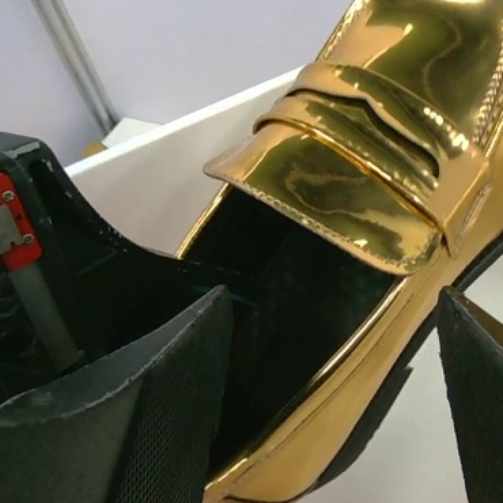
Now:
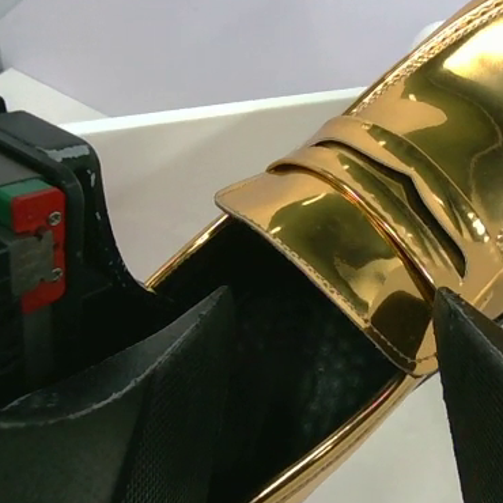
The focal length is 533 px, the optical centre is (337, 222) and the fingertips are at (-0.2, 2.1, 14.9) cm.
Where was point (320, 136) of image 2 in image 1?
[290, 87]
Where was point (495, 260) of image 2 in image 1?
[474, 155]
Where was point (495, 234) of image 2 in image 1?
[469, 130]
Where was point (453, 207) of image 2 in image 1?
[413, 115]
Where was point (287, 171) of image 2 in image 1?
[264, 127]
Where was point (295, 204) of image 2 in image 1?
[271, 157]
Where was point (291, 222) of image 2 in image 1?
[272, 171]
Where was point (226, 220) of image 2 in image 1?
[228, 186]
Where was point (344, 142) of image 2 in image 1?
[306, 86]
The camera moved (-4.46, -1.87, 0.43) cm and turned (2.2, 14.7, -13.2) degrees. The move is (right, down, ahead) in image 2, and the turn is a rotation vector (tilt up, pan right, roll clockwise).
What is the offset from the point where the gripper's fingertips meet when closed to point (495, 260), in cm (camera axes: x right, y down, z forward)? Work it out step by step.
Match in image 1: (474, 155)
Lens distortion: small
With the camera's turn undone = (474, 155) rotated by (-2.2, -14.7, 13.2) degrees = (344, 194)
Disparity in x = 344 - 495 = -151 px
Pixels from centre = 344 - 337 = 7 px
Depth = (focal length * move right - pixels from centre * move ahead) / disparity = (533 * (-4.46) - 7 * 0.43) / (-151) = (-2377.18 - 3.01) / (-151) = -2380.19 / (-151) = 15.8 cm
Right of the camera = (x - centre x) * depth / focal length = (495 - 337) * 15.8 / 533 = 4.7 cm
Down from the camera = (y - centre y) * depth / focal length = (260 - 222) * 15.8 / 533 = 1.1 cm
From the fingertips = (right, down, depth) - fingertips = (4.7, 1.1, 15.8) - (-0.2, 2.1, 14.9) = (4.9, -1.0, 0.9) cm
Would the fingertips close on that exact spot? maybe
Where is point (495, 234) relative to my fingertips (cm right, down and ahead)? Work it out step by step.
Match in image 1: (469, 130)
Lens distortion: small
With the camera's turn undone = (469, 130) rotated by (-2.2, -14.7, 13.2) degrees = (345, 169)
Disparity in x = 345 - 495 = -150 px
Pixels from centre = 345 - 337 = 8 px
Depth = (focal length * move right - pixels from centre * move ahead) / disparity = (533 * (-4.46) - 8 * 0.43) / (-150) = (-2377.18 - 3.44) / (-150) = -2380.62 / (-150) = 15.9 cm
Right of the camera = (x - centre x) * depth / focal length = (495 - 337) * 15.9 / 533 = 4.7 cm
Down from the camera = (y - centre y) * depth / focal length = (234 - 222) * 15.9 / 533 = 0.4 cm
From the fingertips = (right, down, depth) - fingertips = (4.7, 0.4, 15.9) - (-0.2, 2.1, 14.9) = (4.9, -1.7, 1.0) cm
Would the fingertips close on that exact spot? no
